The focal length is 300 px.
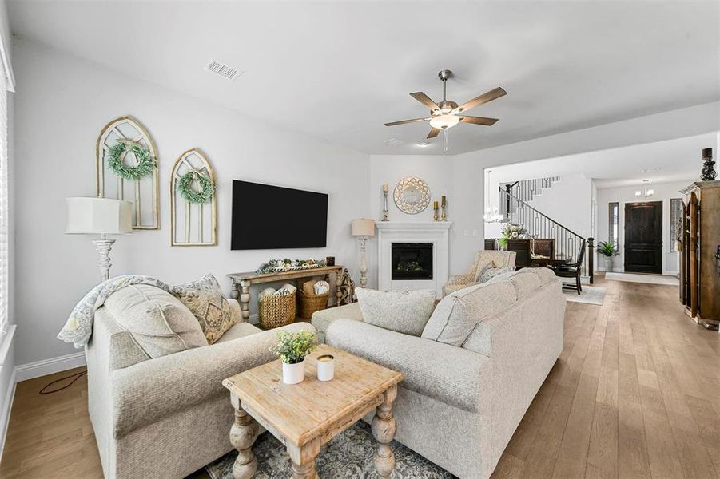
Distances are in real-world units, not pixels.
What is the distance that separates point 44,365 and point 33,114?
81.7 inches

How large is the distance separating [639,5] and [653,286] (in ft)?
22.7

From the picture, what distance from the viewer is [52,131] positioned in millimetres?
2520

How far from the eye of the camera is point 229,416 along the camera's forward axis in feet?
4.86

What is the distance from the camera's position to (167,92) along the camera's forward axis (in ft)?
10.4

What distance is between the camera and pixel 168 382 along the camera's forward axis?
125 cm

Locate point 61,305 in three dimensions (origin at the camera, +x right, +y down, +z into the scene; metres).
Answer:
(-2.57, 0.57, 2.57)

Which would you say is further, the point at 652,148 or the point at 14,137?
the point at 652,148

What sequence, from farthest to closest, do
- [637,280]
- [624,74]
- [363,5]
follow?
1. [637,280]
2. [624,74]
3. [363,5]

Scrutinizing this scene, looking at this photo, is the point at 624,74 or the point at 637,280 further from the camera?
the point at 637,280

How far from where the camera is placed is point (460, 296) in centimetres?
152

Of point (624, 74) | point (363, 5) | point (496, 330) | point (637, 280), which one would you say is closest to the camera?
point (496, 330)

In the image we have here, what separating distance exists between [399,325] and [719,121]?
4593 mm

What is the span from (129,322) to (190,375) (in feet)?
1.31

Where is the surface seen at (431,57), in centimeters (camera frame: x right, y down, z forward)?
(61, -158, 257)

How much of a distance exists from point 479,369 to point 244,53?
9.53ft

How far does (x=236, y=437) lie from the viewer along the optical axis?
1.28 metres

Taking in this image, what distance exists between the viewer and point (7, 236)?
2.05 meters

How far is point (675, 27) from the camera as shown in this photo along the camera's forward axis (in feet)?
7.28

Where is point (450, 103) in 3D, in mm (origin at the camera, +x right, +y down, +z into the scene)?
(824, -1244, 2721)

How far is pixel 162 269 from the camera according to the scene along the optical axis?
3.12m

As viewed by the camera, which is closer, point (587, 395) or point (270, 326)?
point (587, 395)

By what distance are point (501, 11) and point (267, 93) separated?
2322 mm
